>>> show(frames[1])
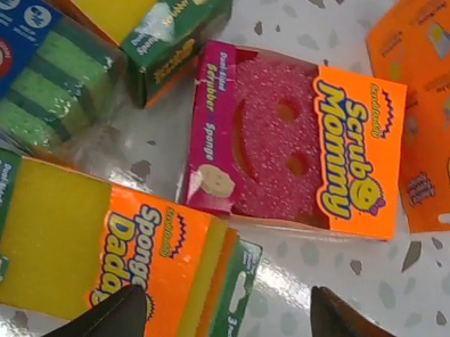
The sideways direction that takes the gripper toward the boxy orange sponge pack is right.
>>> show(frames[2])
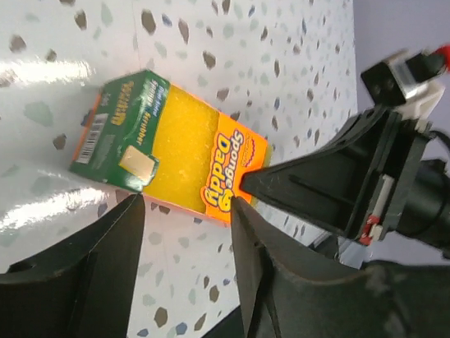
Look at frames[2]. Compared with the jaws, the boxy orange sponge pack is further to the left in the image.
